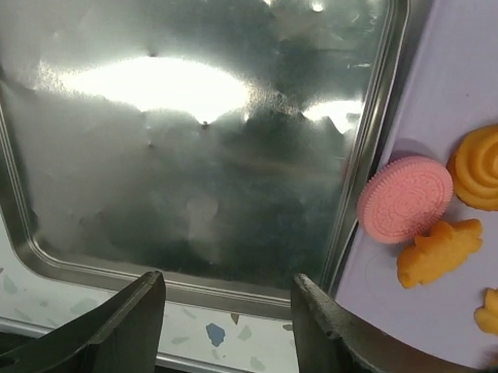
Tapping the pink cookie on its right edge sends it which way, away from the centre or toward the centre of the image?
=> Toward the centre.
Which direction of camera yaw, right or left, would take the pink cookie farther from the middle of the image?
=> Left.
